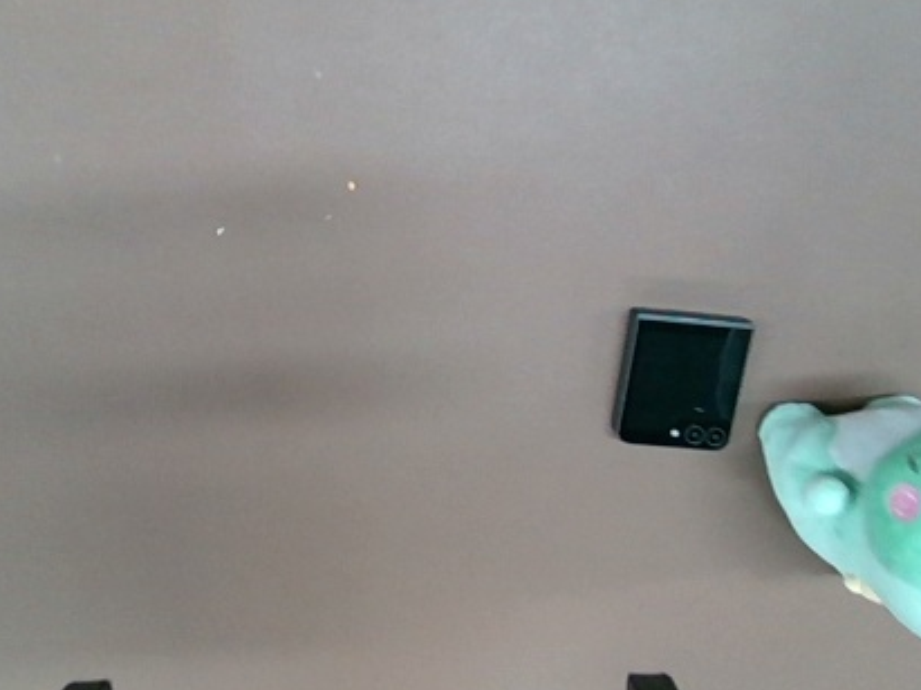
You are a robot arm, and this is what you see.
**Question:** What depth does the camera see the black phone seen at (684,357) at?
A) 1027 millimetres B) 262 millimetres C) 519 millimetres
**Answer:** C

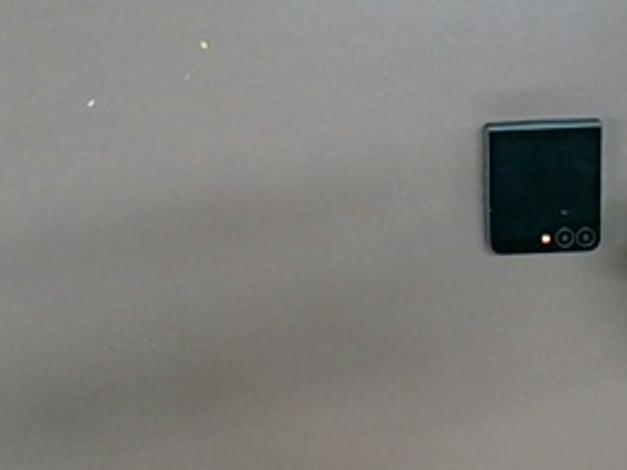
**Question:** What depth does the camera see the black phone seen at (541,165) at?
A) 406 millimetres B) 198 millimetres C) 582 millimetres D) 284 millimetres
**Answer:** C

